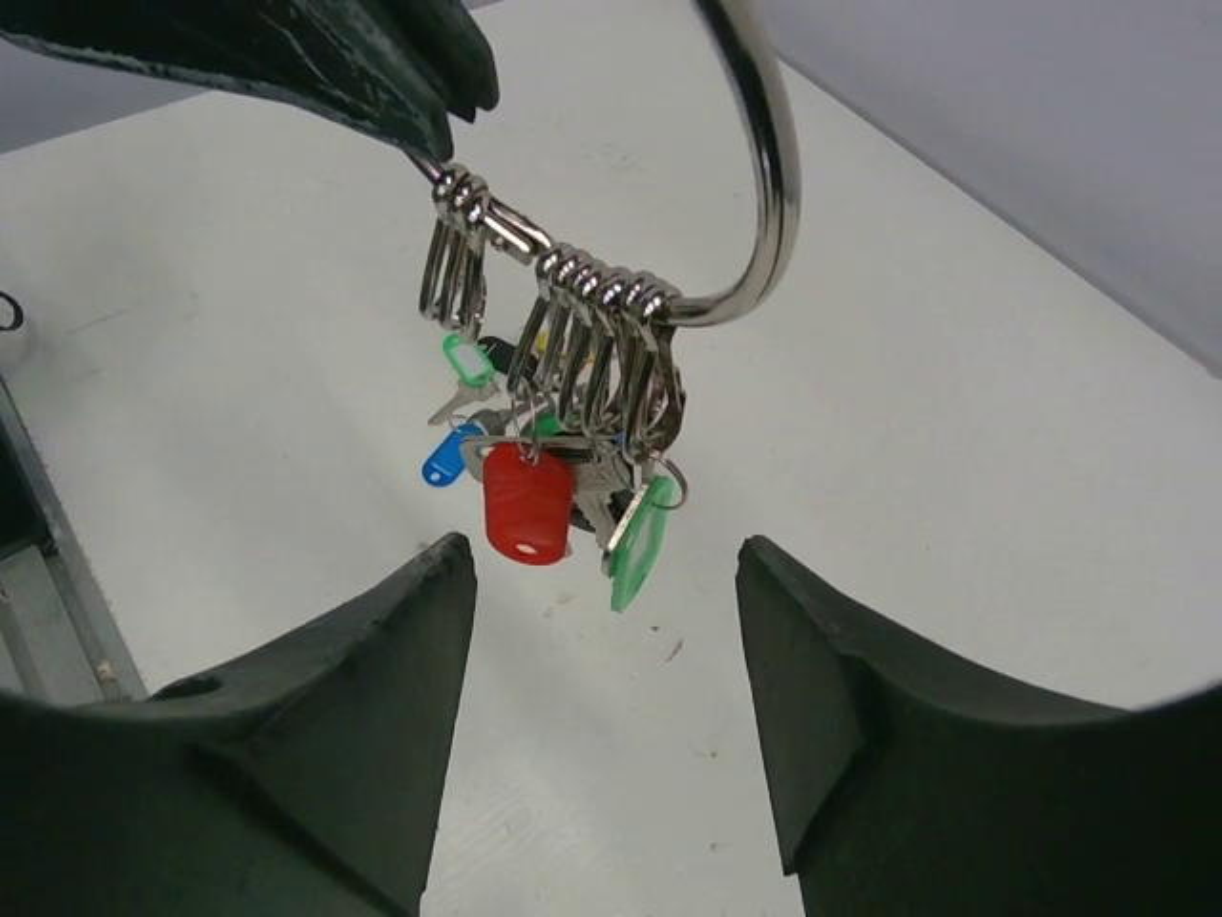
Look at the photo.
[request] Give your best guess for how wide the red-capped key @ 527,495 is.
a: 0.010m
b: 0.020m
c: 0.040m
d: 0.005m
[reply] b: 0.020m
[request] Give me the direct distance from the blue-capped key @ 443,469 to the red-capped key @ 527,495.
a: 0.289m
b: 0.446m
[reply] a: 0.289m
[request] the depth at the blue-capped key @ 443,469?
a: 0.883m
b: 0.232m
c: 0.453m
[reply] c: 0.453m
